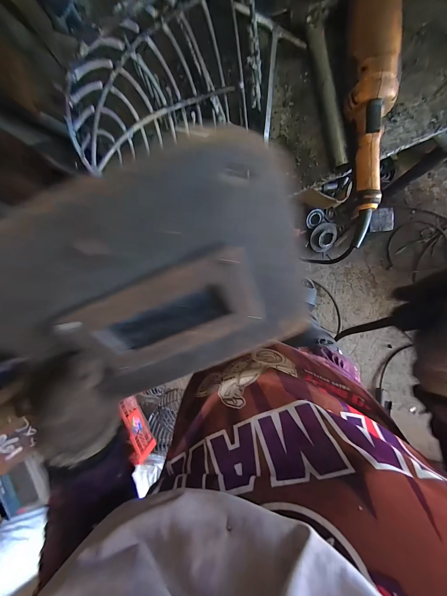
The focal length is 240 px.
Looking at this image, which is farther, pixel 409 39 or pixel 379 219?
pixel 379 219

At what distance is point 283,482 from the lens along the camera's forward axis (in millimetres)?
186

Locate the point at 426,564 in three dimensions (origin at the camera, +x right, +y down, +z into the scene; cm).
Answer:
(10.5, 13.8, 12.7)

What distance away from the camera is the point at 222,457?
0.237m

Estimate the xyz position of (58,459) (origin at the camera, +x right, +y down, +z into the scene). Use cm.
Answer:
(-15.2, 14.9, 22.5)

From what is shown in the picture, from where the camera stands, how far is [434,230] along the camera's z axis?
43.26 inches

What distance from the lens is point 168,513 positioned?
6.75 inches

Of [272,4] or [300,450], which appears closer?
[300,450]

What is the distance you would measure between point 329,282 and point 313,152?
37.08 inches

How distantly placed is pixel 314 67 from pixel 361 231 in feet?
0.831

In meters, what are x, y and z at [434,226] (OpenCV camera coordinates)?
(0.951, -0.320, 1.101)

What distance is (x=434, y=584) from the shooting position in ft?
0.396

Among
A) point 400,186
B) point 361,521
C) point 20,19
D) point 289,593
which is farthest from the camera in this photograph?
point 400,186

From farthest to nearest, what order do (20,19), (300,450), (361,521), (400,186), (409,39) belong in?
(400,186)
(20,19)
(409,39)
(300,450)
(361,521)

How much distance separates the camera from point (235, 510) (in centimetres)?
16.8

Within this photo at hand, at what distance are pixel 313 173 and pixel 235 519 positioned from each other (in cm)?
41.4

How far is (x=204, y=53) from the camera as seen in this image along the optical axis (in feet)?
1.277

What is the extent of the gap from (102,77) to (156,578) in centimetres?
39.3

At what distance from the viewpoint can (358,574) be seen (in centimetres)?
12.2

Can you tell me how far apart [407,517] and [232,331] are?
158 mm

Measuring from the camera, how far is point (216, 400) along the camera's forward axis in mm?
279

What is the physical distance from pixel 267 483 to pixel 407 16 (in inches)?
23.94

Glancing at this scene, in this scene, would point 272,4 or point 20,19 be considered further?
point 20,19
